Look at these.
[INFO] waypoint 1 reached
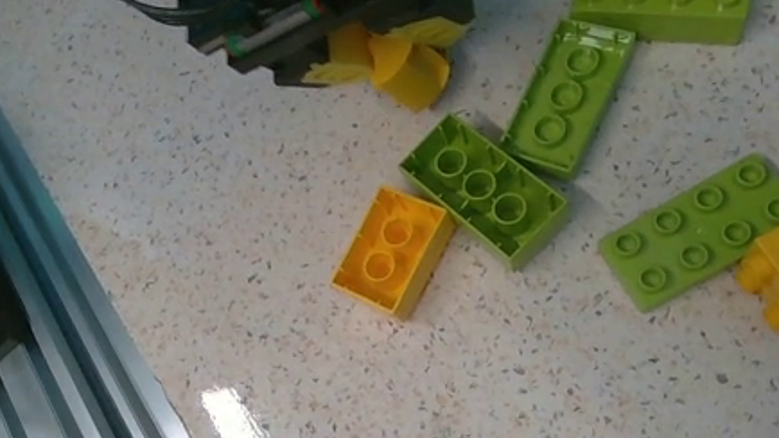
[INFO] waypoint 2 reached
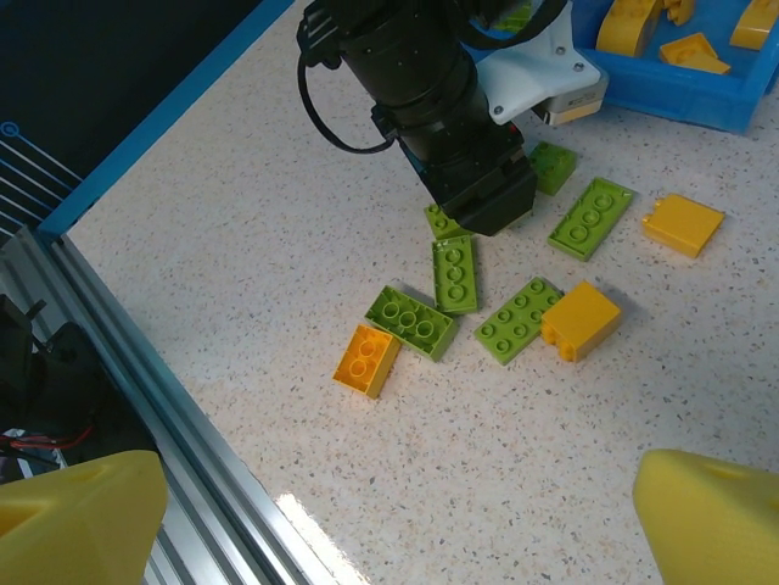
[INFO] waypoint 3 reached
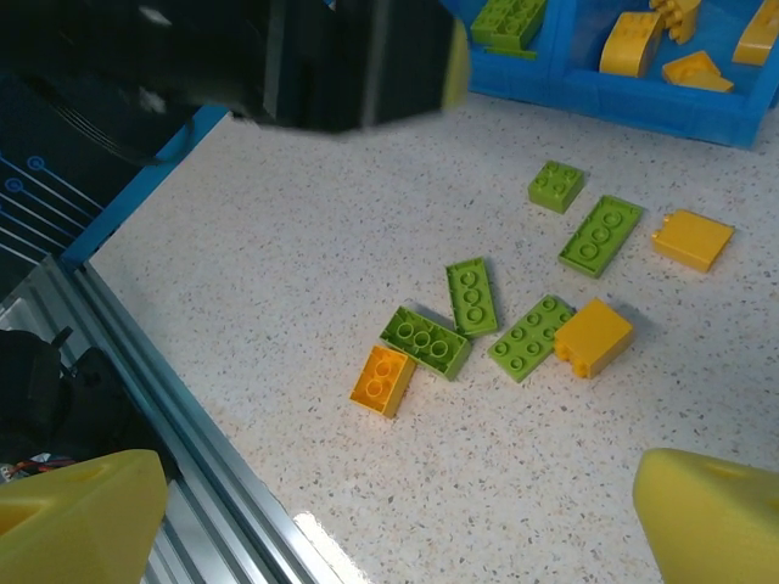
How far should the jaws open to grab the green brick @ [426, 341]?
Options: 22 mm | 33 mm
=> 33 mm
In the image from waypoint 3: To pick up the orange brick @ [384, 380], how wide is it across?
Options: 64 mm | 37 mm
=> 37 mm
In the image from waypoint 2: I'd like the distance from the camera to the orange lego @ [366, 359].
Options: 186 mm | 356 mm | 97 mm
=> 356 mm
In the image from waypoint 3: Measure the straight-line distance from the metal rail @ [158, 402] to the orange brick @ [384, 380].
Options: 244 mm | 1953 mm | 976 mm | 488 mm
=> 244 mm
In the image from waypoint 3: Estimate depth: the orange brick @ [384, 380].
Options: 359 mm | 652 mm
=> 359 mm
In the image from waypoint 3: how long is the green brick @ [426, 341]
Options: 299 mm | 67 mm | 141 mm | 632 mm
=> 67 mm
